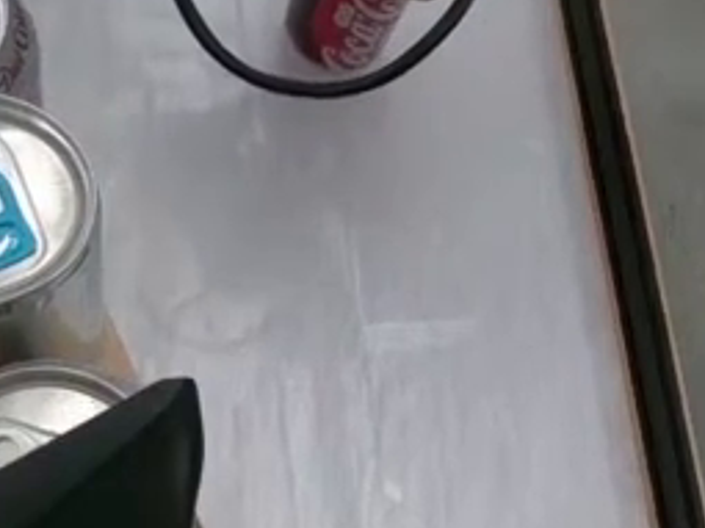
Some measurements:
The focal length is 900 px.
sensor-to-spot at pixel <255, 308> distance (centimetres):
50.2
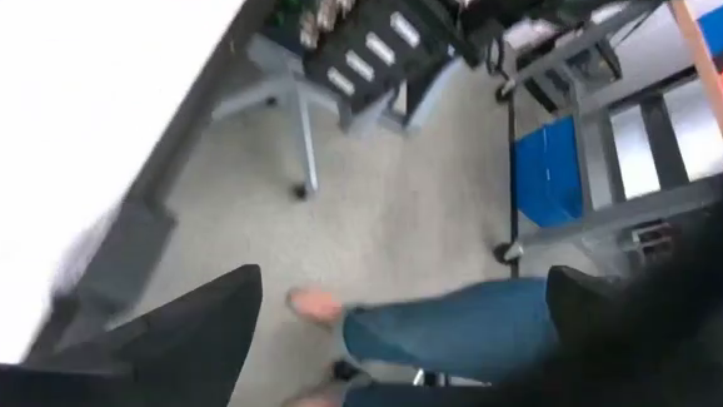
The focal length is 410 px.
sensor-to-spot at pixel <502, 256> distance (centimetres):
200.4
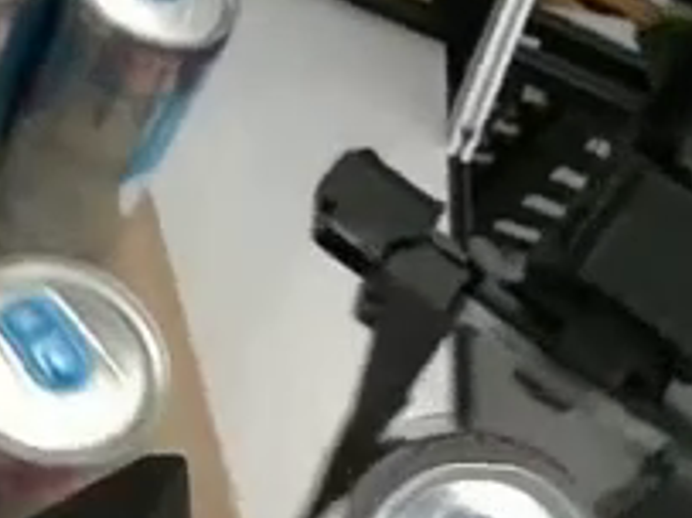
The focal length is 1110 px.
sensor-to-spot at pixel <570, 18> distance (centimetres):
90.7
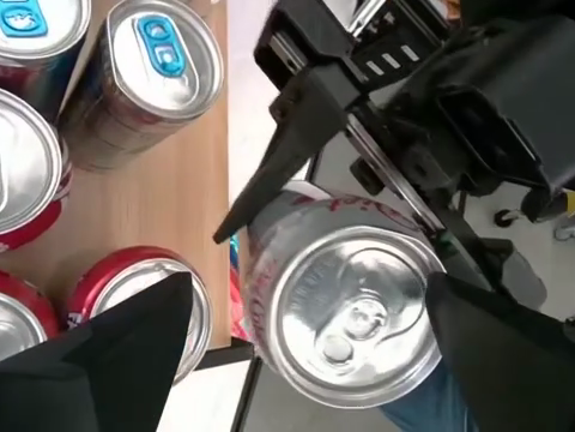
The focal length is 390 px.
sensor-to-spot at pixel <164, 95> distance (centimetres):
15.9
